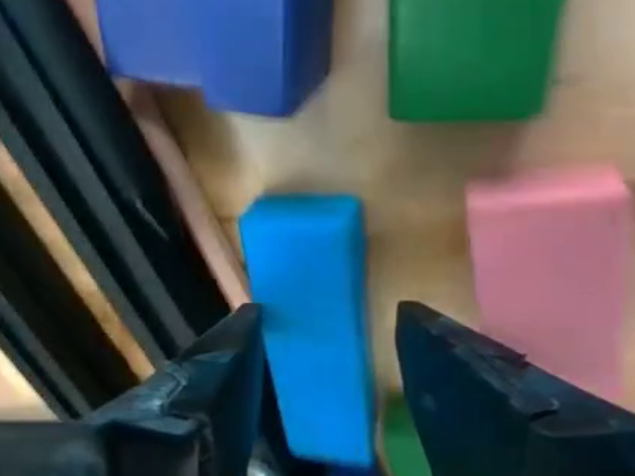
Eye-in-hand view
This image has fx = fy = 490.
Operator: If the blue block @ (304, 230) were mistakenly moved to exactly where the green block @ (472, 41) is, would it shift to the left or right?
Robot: Right
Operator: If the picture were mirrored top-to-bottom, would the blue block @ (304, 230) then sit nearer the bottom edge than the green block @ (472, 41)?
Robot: No
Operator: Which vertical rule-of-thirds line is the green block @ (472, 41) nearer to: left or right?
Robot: Right
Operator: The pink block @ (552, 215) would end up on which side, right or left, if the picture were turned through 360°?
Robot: Right
